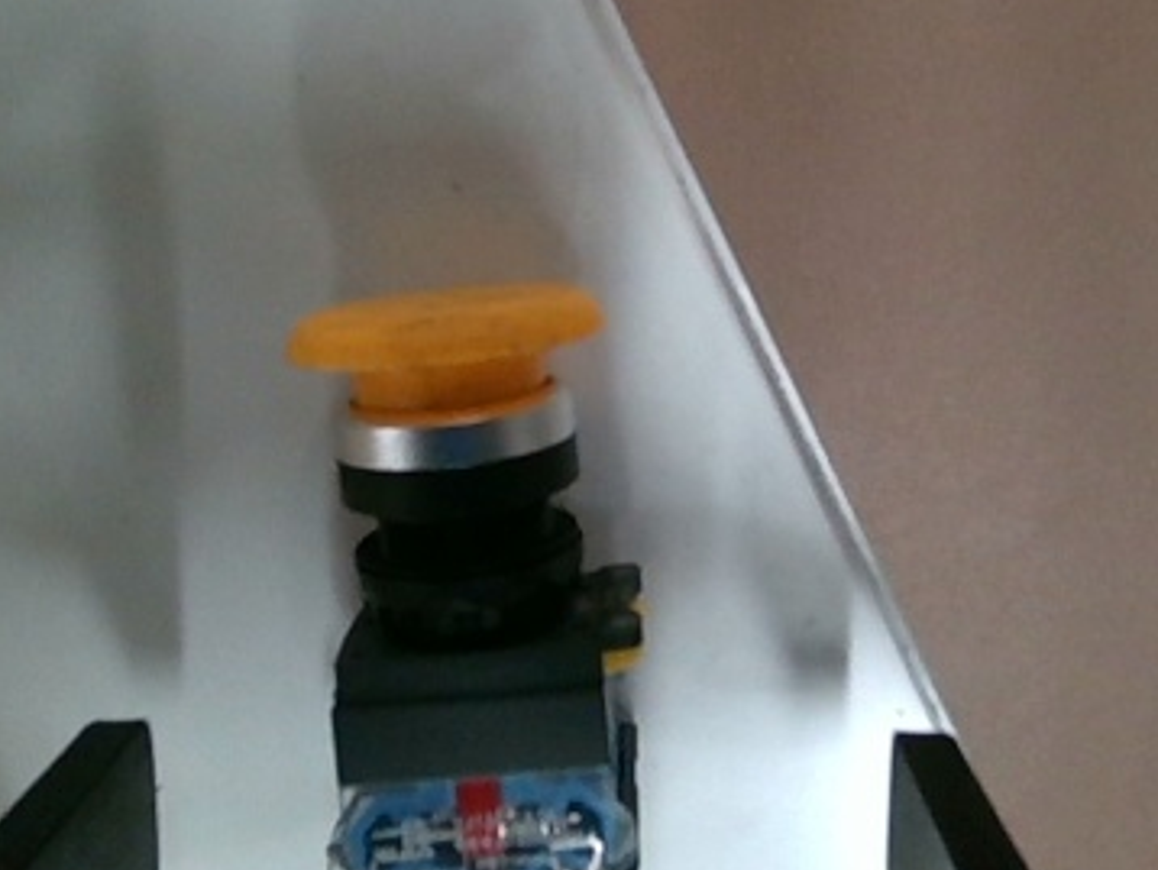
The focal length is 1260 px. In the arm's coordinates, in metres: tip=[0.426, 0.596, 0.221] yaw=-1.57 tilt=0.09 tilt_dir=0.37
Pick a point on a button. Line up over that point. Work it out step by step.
Button: pixel (464, 609)
Where the gripper would land: (533, 761)
Offset right in the image ≈ -0.007 m
Offset up in the image ≈ 0.024 m
Image right, in the arm's axes = (cos(yaw), sin(yaw)) = (cos(-1.57), sin(-1.57)) = (0.001, -1.000)
Image up, in the arm's axes = (-sin(yaw), cos(yaw)) = (1.000, 0.001)
Move = offset right · image right + offset up · image up = -0.007 · (0.001, -1.000) + 0.024 · (1.000, 0.001) = (0.024, 0.007) m
New position = tip + move = (0.426, 0.596) + (0.024, 0.007) = (0.450, 0.603) m
Distance to move = √(0.024² + 0.007²) = 0.025 m
Lined up before the move (within 0.02 m)? 0.025 ≥ 0.02, so no
